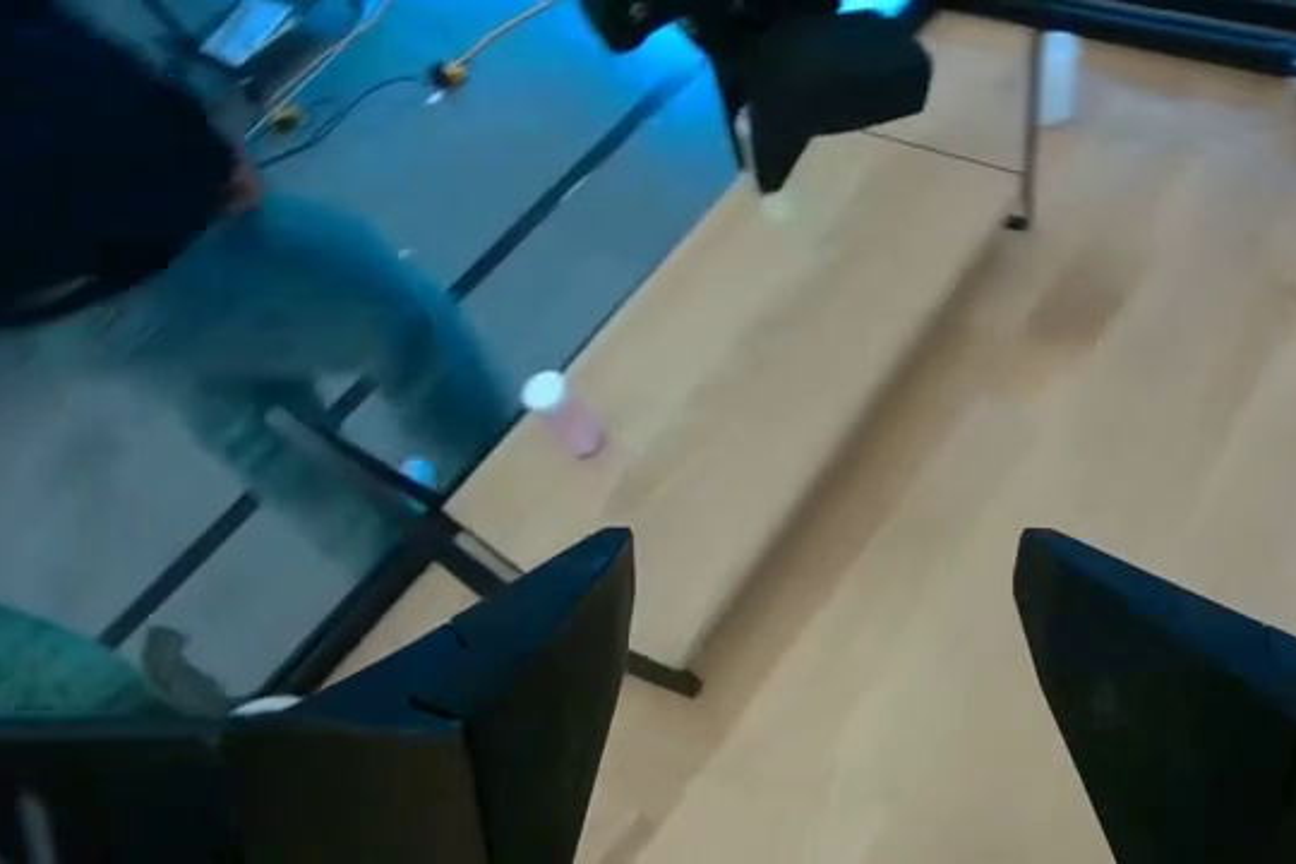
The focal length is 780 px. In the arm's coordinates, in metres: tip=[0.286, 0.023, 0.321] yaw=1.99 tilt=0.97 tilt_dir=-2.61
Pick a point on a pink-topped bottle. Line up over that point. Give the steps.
Pink-topped bottle: pixel (548, 399)
Where the gripper would land: (887, 861)
Error right in the image ≈ -0.169 m
Error up in the image ≈ 0.228 m
Image right, in the arm's axes = (cos(yaw), sin(yaw)) = (cos(1.99), sin(1.99)) = (-0.407, 0.913)
Image up, in the arm's axes = (-sin(yaw), cos(yaw)) = (-0.913, -0.407)
Move = error right × image right + error up × image up = -0.169 × (-0.407, 0.913) + 0.228 × (-0.913, -0.407) = (-0.139, -0.247) m
New position = tip + move = (0.286, 0.023) + (-0.139, -0.247) = (0.147, -0.224) m
Length of the move = √((-0.139)² + (-0.247)²) = 0.283 m
Lined up before moving (within 0.02 m)? 0.283 ≥ 0.02, so no
